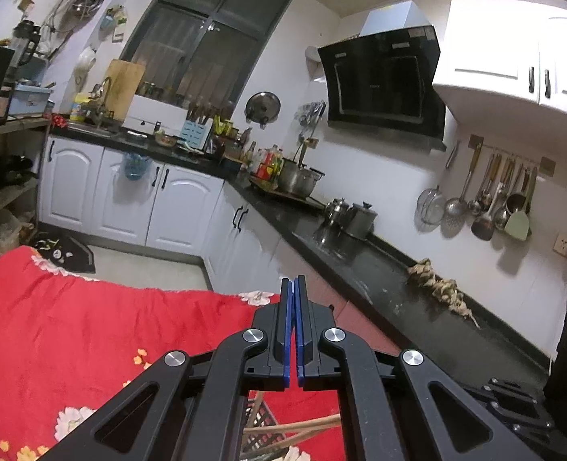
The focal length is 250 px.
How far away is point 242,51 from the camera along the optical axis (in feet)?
5.829

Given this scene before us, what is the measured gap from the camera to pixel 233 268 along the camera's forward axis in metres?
1.227

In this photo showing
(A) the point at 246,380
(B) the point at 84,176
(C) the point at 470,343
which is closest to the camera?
(A) the point at 246,380

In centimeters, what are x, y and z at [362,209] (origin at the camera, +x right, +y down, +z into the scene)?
(37.8, -10.3, 115.0)

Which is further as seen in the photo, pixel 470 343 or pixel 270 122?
pixel 270 122

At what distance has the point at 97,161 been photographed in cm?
113.6

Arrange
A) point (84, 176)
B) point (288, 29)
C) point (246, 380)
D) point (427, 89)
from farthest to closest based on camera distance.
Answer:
point (288, 29) → point (84, 176) → point (427, 89) → point (246, 380)

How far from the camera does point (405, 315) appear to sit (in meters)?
0.514

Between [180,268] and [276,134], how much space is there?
1.404 meters

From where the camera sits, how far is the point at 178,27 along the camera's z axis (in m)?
1.487

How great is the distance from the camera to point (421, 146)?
3.466 ft

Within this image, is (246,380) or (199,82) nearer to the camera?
(246,380)

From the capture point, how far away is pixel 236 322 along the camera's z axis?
1.703 ft

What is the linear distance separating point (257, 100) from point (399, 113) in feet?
4.199

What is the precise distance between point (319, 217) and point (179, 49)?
1.878 meters

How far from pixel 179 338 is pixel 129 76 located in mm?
1963

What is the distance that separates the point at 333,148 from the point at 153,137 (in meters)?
1.361

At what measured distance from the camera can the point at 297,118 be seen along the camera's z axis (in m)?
2.004

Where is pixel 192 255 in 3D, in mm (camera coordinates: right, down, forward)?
(-653, 180, 1700)

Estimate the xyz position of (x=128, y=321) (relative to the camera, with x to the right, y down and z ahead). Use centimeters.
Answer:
(-29.3, 17.2, 38.0)

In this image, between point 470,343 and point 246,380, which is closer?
point 246,380

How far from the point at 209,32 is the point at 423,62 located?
1816 mm

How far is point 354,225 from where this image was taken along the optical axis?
1.173m
